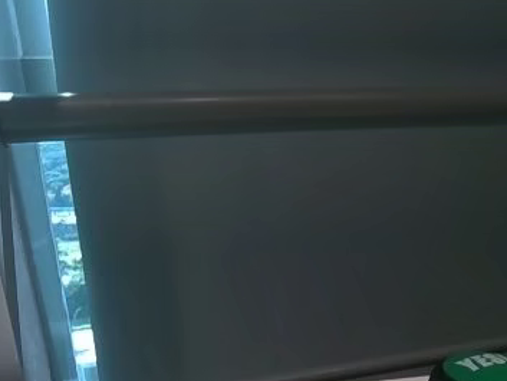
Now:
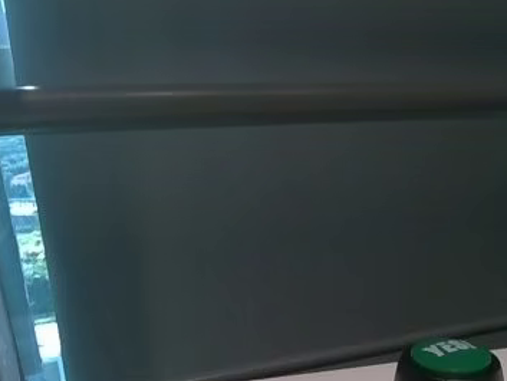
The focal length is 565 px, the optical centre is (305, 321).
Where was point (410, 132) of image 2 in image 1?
[450, 140]
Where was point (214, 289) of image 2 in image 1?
[248, 297]
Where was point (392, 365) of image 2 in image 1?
[424, 379]
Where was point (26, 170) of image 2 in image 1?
[68, 177]
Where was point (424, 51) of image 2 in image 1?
[466, 57]
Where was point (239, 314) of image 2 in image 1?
[272, 322]
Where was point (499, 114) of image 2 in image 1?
out of view
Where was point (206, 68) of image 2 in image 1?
[243, 76]
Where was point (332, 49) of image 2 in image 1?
[371, 56]
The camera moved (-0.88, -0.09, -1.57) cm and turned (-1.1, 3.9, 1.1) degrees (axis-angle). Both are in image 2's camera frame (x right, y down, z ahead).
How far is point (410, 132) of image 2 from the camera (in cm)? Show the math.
In image 1: (450, 140)
Lens distortion: small
Corrected for the turn = (450, 140) rotated by (1.1, -3.9, -1.1) degrees = (407, 128)
Shift in y = 128 - 132 = -4 px, too small to triangulate
Estimated depth ≈ 101.0 cm
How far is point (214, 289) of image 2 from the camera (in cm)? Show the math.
In image 1: (248, 297)
Lens distortion: small
Corrected for the turn = (248, 297) rotated by (1.1, -3.9, -1.1) degrees = (208, 287)
Shift in x = 208 - 214 = -6 px, too small to triangulate
Estimated depth ≈ 97.0 cm
